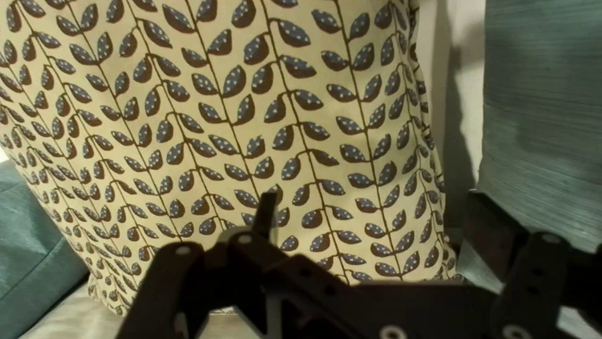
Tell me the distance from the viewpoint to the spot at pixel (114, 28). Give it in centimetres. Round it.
23

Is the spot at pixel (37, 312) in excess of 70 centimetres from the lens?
No.

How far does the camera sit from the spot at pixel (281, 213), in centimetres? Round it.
26

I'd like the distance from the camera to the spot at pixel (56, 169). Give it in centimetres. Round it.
31

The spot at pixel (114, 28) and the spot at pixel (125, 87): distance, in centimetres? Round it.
4

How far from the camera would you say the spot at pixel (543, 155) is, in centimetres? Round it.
21

